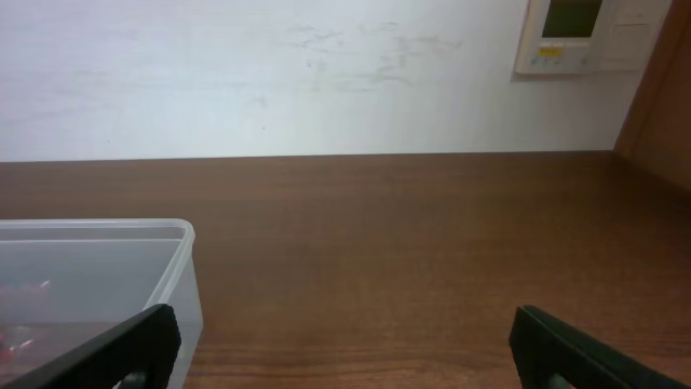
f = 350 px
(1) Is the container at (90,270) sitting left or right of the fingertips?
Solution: left
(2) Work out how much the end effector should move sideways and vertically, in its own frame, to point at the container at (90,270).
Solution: 202mm to the left and 100mm down
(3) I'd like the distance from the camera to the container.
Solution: about 277mm
